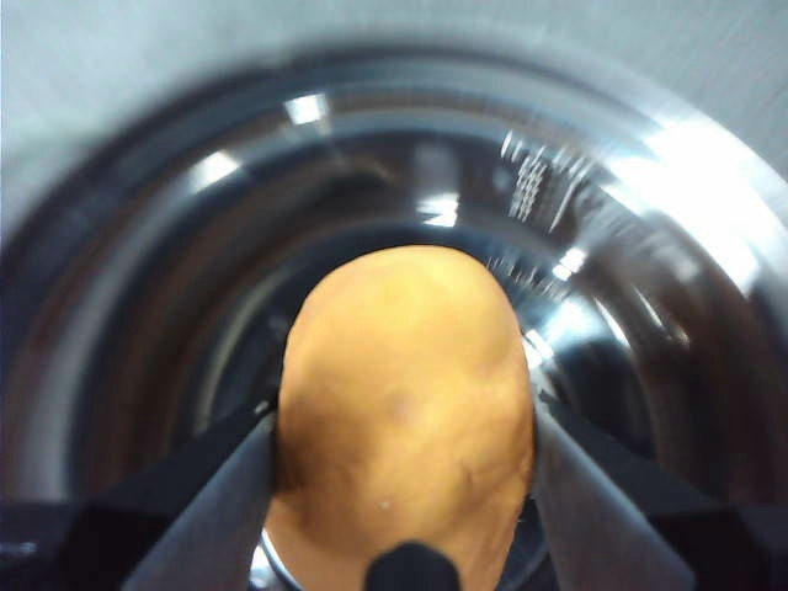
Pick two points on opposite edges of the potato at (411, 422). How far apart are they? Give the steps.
Real size ≈ 5.2 cm
Opposite edges: (278, 407), (534, 437)
Size in pixels = √((534 − 278)² + (437 − 407)²) = 258 px
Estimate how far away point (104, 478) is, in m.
0.178
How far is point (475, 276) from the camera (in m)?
0.114
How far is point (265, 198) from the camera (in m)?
0.195
